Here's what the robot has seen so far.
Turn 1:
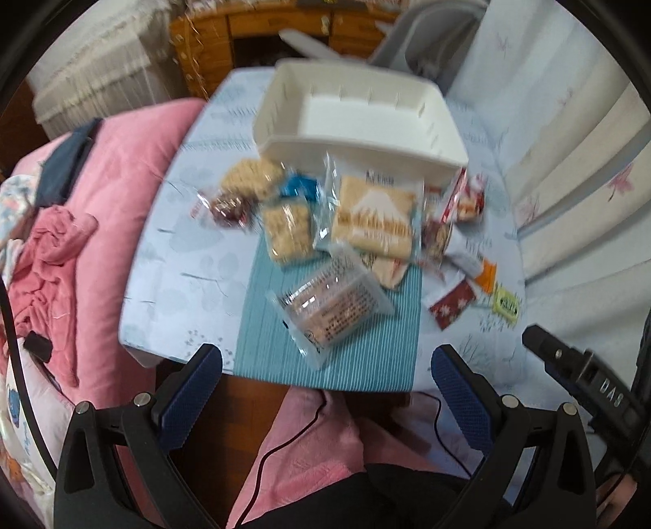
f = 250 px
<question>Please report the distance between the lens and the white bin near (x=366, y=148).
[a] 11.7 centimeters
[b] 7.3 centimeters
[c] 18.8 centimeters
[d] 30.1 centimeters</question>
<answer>d</answer>
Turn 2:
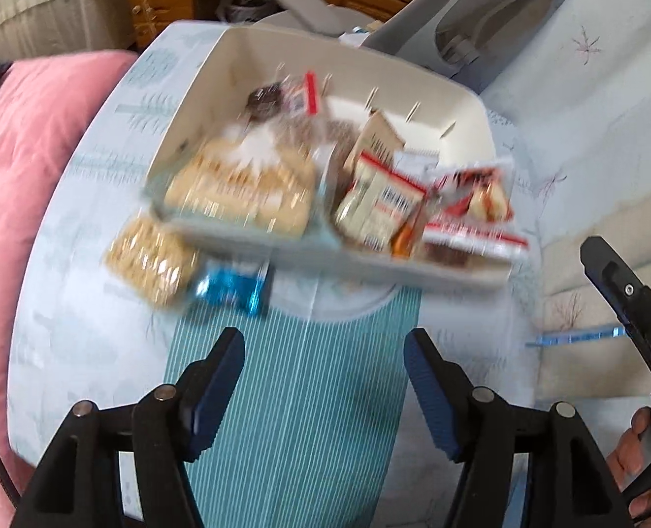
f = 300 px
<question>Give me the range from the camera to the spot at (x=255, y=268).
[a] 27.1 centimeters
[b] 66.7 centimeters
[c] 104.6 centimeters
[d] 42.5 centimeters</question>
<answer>a</answer>
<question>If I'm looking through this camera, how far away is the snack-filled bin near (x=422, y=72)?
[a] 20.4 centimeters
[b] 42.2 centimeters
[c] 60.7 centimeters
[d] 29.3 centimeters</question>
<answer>d</answer>
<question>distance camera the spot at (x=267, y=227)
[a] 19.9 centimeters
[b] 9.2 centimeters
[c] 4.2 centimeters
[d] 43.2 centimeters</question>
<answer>a</answer>
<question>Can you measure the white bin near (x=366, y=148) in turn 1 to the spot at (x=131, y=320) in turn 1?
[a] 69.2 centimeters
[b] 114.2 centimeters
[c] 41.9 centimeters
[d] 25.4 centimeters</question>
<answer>c</answer>
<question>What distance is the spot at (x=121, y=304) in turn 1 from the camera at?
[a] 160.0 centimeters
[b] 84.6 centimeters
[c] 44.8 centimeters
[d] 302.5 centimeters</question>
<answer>c</answer>
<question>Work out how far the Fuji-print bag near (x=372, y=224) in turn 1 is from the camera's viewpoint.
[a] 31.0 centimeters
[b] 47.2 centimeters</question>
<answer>a</answer>
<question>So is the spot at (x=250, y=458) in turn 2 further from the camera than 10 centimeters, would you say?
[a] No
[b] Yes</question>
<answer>b</answer>
